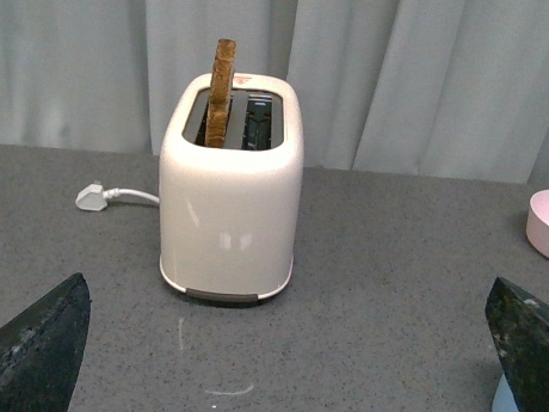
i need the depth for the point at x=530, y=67 roughly 638 millimetres
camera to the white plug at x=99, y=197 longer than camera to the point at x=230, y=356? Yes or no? yes
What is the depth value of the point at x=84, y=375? roughly 392 millimetres
